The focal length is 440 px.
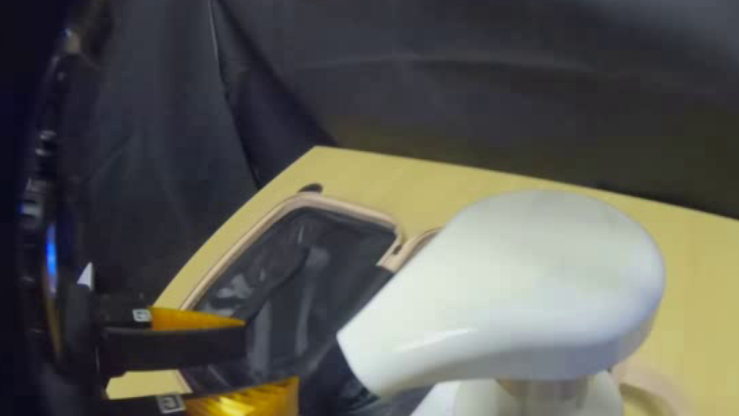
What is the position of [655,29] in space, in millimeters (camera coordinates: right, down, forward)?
(291, -241, 356)

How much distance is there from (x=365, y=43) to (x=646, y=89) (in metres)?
0.41

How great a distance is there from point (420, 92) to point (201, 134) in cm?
48.3

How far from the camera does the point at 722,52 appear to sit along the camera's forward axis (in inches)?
12.44

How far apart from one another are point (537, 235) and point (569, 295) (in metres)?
0.02

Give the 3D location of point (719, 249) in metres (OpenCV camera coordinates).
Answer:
(0.401, 0.050, 0.369)

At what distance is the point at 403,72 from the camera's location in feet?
1.96

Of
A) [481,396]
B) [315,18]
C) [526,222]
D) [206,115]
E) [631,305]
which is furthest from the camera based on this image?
[206,115]

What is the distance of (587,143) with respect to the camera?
492 mm

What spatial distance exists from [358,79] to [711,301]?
1.990 ft

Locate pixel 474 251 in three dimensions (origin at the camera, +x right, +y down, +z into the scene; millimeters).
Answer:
(19, 9, 74)

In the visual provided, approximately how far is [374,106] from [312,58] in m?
0.16

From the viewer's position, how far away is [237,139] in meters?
0.90

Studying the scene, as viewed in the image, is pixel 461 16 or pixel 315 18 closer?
pixel 461 16

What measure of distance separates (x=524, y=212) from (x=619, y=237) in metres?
0.02

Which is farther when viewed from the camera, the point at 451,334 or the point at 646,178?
the point at 646,178

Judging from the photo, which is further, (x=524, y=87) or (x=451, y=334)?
(x=524, y=87)

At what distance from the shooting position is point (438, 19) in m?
0.51

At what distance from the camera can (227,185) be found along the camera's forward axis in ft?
2.95

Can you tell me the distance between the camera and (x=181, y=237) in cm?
81.0

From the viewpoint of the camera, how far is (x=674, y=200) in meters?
0.46

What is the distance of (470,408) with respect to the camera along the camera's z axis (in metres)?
0.10

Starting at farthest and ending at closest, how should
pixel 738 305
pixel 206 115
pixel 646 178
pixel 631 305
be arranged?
pixel 206 115
pixel 646 178
pixel 738 305
pixel 631 305
